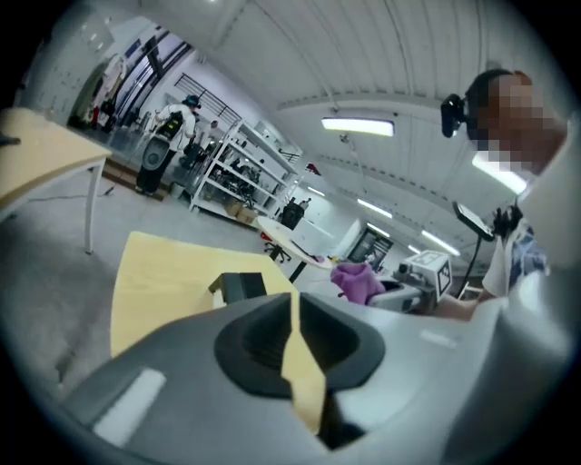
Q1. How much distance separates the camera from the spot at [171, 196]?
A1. Approx. 2.06 m.

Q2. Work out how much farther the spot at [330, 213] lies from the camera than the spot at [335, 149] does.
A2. Approx. 2.02 m.

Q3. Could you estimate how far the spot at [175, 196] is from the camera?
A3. Approx. 2.13 m.

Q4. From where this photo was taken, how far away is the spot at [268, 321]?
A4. Approx. 0.08 m.

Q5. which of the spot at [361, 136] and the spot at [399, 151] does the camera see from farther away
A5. The spot at [361, 136].

